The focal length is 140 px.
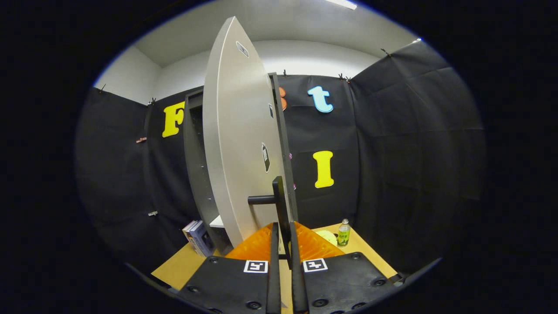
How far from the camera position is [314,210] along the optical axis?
1.07m

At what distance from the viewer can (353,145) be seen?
3.514ft

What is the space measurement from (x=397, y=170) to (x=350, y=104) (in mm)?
745

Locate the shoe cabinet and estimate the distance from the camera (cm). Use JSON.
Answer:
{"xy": [195, 165], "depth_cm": 49.5}

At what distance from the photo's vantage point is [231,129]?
0.12m

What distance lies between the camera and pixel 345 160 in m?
1.07

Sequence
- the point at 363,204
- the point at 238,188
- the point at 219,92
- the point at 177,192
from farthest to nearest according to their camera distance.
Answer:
the point at 363,204, the point at 177,192, the point at 238,188, the point at 219,92

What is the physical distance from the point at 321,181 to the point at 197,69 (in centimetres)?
157.0

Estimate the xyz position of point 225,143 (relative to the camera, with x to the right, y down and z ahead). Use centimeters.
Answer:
(-4.6, -1.8, 10.7)

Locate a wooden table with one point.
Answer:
[181,268]

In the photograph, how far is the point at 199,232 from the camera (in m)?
0.58

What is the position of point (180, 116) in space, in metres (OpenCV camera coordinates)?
(-0.760, -0.397, 0.813)

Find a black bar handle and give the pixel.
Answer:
[279,203]

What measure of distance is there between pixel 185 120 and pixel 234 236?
1.801 feet

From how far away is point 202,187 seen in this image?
51.9cm

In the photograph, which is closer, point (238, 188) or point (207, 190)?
point (238, 188)

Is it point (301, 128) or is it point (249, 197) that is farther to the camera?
point (301, 128)

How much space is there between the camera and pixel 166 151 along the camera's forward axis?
2.664 feet

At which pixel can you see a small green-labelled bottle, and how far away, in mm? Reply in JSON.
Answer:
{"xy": [344, 232], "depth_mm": 560}

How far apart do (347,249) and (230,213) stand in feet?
2.41

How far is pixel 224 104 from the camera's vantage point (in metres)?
0.11
